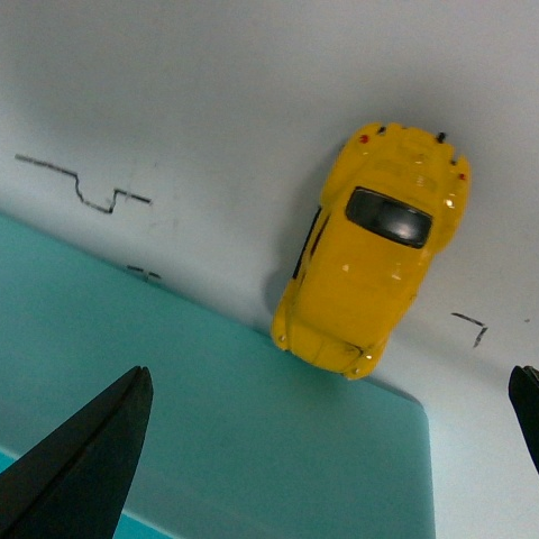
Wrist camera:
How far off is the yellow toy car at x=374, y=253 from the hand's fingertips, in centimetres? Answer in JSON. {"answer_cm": 5.2}
